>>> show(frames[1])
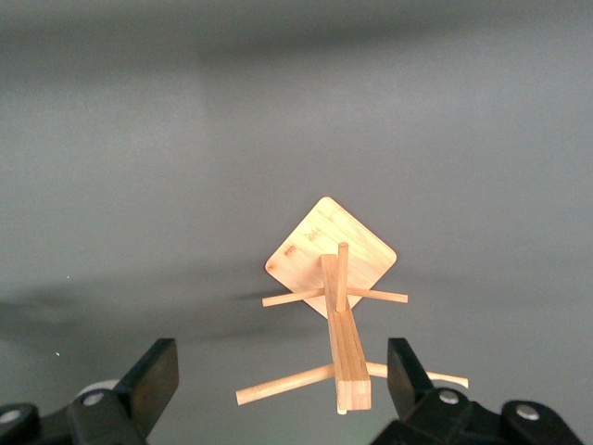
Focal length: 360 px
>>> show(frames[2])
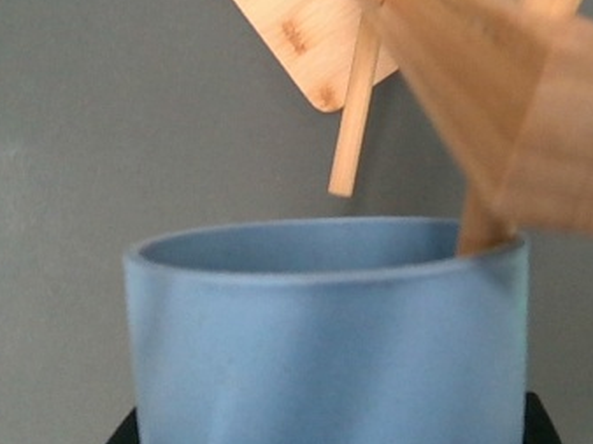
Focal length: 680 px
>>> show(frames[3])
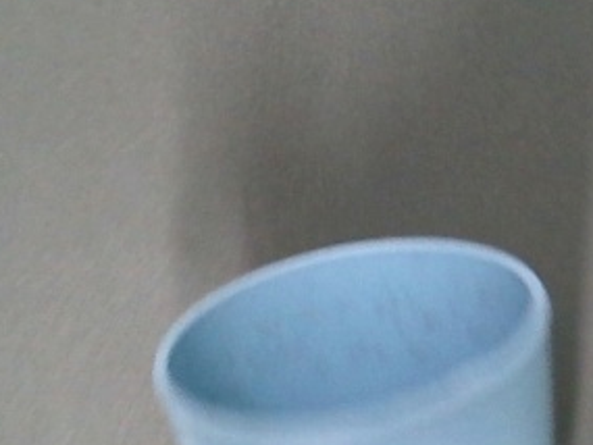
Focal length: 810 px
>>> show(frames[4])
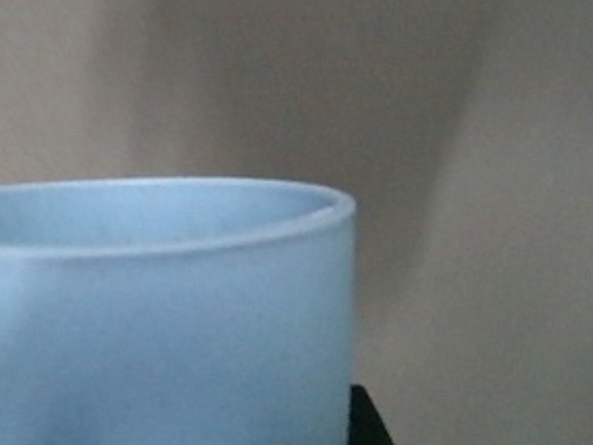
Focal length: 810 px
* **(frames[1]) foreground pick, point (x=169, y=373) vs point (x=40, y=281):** point (x=169, y=373)
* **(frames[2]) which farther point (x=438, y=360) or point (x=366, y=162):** point (x=366, y=162)
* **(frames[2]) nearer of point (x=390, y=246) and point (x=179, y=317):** point (x=179, y=317)
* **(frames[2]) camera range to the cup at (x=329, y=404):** 103 millimeters
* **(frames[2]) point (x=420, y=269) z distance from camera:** 102 millimeters
